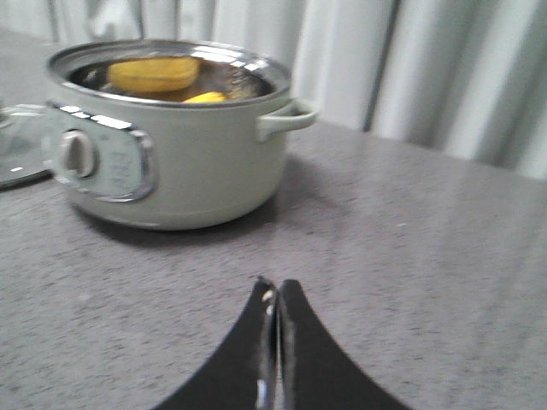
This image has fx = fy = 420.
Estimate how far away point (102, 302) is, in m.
0.320
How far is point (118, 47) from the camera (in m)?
0.483
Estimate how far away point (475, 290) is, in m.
0.381
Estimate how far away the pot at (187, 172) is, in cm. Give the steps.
True size ≈ 21.7 cm
Edges: (45, 131), (286, 138)
Size in pixels = sqrt((286 - 45)^2 + (138 - 131)^2) = 241 px
Depth = focal length * true size / size in pixels = 420 * 21.7 / 241 = 37.8 cm
